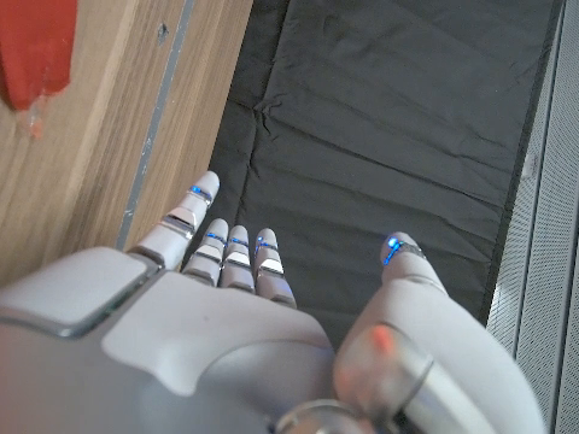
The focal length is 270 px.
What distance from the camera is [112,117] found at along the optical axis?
0.624 feet

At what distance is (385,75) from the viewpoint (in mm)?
726

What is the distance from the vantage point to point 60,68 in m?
0.133

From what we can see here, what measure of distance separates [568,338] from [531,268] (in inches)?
13.33

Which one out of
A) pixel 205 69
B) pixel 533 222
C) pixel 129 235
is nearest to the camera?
pixel 129 235

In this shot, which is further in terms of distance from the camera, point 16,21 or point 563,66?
point 563,66

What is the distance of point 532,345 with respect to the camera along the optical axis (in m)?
1.305

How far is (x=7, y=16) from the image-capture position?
0.336 feet

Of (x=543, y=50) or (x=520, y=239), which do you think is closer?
(x=543, y=50)

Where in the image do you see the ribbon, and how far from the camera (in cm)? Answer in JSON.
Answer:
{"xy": [33, 50], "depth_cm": 11.6}

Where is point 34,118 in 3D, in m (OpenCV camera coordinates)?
(-0.123, -0.044, 0.130)

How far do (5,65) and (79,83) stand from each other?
0.049 m

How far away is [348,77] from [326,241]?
39.6 cm

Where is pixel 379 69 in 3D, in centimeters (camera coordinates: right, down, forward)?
(23.9, -36.4, 72.2)

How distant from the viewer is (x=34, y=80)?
0.122m

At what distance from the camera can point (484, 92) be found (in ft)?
2.580

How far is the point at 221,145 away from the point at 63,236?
0.468 meters

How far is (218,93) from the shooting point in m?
0.457
